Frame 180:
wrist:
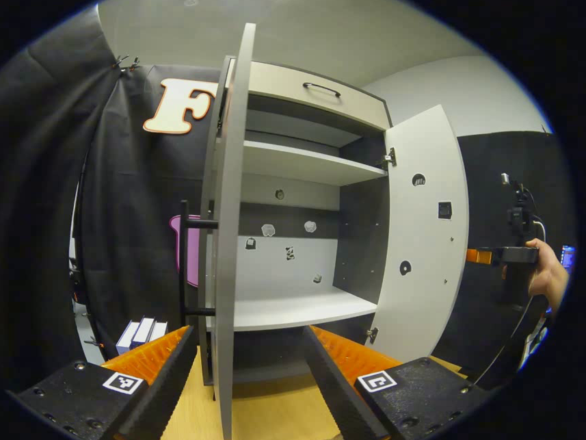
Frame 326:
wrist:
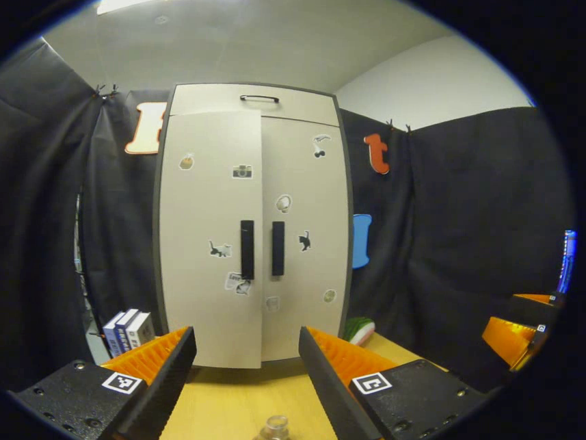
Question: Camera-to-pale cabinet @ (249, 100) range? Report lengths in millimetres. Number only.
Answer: 528

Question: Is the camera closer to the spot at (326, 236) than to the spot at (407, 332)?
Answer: yes

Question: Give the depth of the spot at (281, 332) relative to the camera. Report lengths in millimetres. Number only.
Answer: 517

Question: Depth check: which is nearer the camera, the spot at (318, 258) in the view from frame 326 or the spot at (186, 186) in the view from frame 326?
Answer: spot at (186, 186) in the view from frame 326

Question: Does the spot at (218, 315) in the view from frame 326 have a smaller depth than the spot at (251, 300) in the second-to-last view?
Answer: yes

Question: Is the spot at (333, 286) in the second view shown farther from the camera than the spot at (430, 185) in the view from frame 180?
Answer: yes

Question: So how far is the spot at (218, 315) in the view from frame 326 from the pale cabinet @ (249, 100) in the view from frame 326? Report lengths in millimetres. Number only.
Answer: 648

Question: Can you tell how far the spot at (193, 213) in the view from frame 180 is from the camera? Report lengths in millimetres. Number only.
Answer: 669

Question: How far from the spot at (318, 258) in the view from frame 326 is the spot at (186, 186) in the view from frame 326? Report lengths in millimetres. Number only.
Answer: 374

